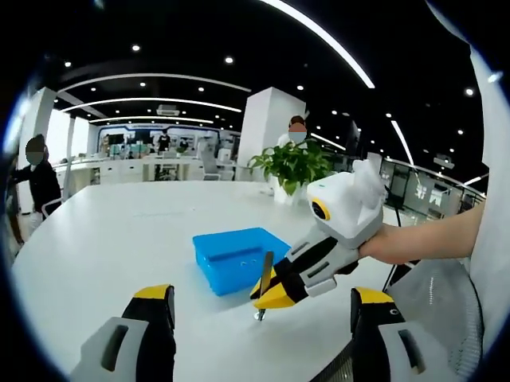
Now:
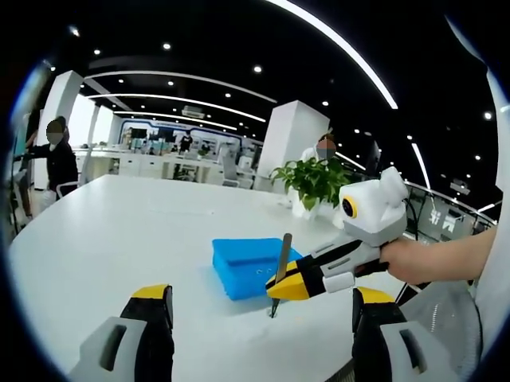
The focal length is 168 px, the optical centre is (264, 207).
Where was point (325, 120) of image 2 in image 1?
[301, 104]
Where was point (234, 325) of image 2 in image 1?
[223, 320]
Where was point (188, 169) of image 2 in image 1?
[168, 168]
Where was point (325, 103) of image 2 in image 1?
[300, 88]
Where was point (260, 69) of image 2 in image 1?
[231, 60]
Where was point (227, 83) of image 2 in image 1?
[200, 78]
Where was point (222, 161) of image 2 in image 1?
[201, 155]
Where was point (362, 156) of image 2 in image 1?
[341, 137]
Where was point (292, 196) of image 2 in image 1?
[273, 182]
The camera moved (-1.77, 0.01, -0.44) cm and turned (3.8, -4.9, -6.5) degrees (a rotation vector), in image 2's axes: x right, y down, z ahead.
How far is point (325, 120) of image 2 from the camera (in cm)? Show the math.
Match in image 1: (301, 104)
Lens distortion: too large to triangulate
Depth ≈ 313.5 cm
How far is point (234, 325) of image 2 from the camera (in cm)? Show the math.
Match in image 1: (223, 320)
Lens distortion: too large to triangulate
Depth ≈ 19.6 cm
